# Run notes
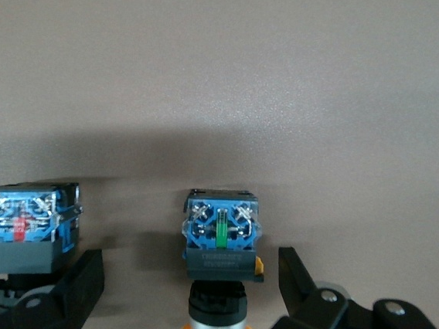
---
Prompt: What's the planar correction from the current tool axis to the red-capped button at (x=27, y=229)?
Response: 7.5 centimeters to the left, 2.3 centimeters up

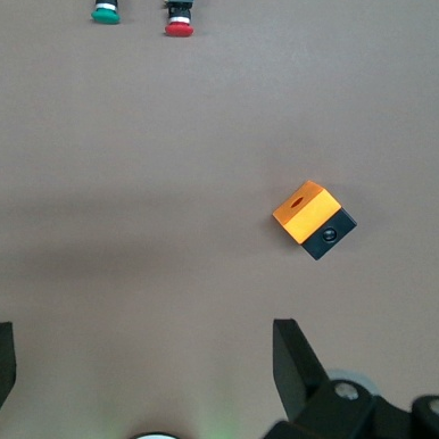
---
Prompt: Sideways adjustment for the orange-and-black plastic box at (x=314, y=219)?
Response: 19.6 centimeters to the right

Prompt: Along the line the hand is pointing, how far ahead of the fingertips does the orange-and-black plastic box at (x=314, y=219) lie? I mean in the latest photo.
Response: 39.5 centimeters

